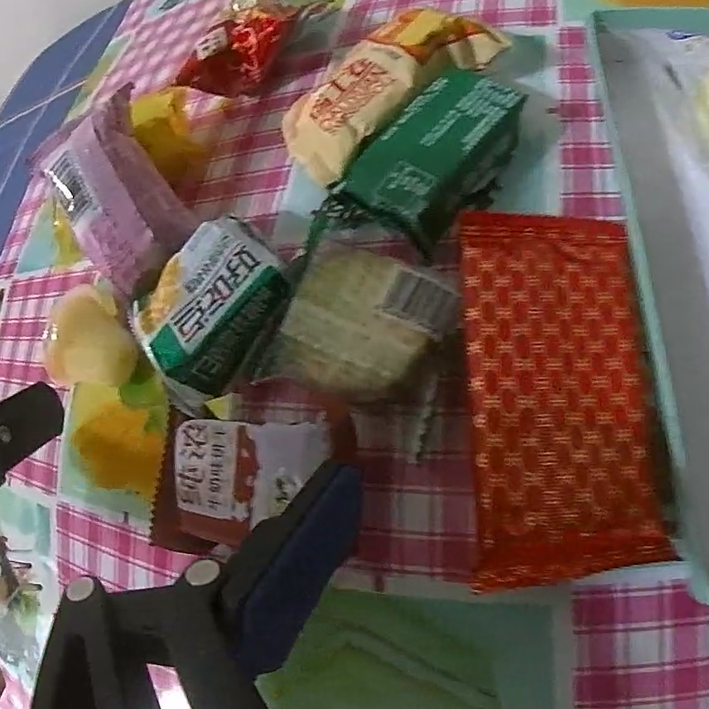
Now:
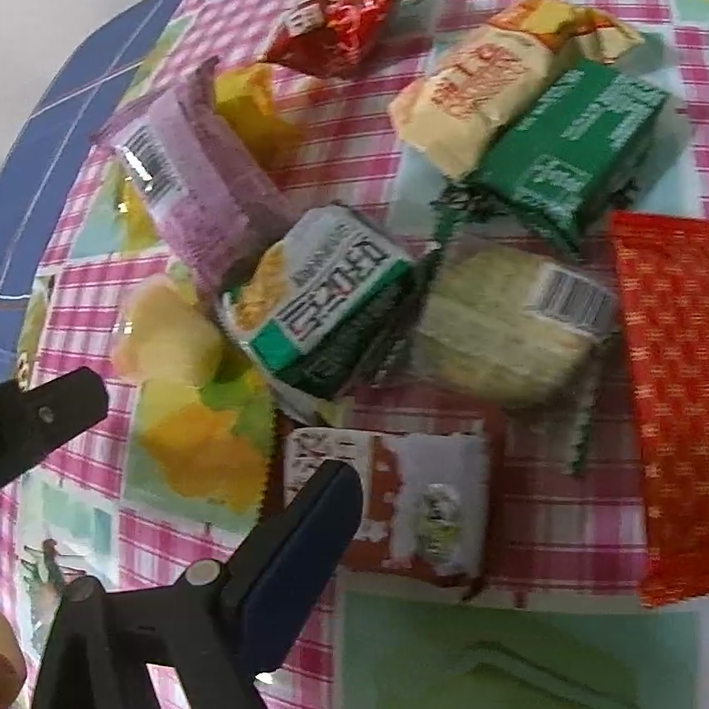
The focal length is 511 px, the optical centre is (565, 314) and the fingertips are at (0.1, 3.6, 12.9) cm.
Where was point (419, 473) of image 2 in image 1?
[272, 459]
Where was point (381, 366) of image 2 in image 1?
[258, 364]
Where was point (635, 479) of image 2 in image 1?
[470, 469]
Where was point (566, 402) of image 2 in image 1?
[411, 395]
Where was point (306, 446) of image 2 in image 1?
[191, 436]
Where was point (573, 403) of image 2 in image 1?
[418, 397]
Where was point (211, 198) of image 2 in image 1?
[122, 215]
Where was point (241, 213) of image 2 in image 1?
[147, 228]
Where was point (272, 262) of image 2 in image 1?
[171, 272]
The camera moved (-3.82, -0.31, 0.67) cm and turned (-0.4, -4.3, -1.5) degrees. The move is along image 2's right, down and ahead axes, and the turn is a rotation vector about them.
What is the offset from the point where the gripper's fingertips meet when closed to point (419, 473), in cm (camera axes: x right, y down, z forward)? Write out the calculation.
In image 1: (272, 459)
Lens distortion: too large to triangulate
Depth: about 12.5 cm
Right of the camera: about -3.8 cm
Down from the camera: about 4.2 cm
Offset = (right, down, depth) - fingertips = (-3.8, 4.2, 12.5) - (0.1, 3.6, 12.9) = (-3.9, 0.6, -0.4) cm
Would closing now pinch that exact spot? maybe
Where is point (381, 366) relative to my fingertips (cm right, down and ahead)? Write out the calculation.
In image 1: (258, 364)
Lens distortion: too large to triangulate
Depth: about 16.1 cm
Right of the camera: about -6.1 cm
Down from the camera: about 1.7 cm
Offset = (right, down, depth) - fingertips = (-6.1, 1.7, 16.1) - (0.1, 3.6, 12.9) = (-6.2, -1.9, 3.2) cm
Would closing now pinch that exact spot? no
